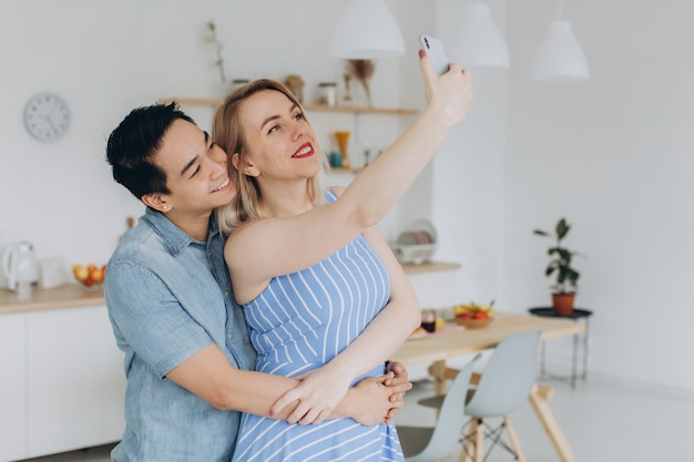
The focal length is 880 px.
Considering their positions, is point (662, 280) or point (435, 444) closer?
point (435, 444)

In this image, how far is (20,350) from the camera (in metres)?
4.15

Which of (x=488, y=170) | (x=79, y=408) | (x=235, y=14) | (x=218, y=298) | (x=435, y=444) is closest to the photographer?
(x=218, y=298)

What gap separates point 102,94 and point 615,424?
3.51 m

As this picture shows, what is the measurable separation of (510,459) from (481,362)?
6.98ft

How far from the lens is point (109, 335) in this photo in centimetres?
438

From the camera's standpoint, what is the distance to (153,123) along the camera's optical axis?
1.54 meters

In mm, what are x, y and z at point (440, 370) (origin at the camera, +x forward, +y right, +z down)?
(4238, 451, 673)

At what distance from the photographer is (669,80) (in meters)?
5.79

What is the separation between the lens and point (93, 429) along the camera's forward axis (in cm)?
439

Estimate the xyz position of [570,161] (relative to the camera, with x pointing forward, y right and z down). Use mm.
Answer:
(6383, 1621, -507)

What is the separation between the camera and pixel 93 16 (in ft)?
16.3

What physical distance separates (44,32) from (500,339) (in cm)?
296

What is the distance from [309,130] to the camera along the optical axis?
66.9 inches

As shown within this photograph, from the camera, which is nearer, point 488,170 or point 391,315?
point 391,315

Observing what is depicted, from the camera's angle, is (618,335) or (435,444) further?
(618,335)

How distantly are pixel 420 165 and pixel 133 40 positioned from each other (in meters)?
4.11

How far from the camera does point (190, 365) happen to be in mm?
1503

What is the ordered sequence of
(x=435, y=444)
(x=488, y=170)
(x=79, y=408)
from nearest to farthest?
(x=435, y=444), (x=79, y=408), (x=488, y=170)

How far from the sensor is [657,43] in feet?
19.1

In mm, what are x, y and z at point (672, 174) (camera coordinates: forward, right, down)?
(5797, 2144, -373)

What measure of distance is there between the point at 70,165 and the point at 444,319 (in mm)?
2280

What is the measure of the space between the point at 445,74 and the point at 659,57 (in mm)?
4929
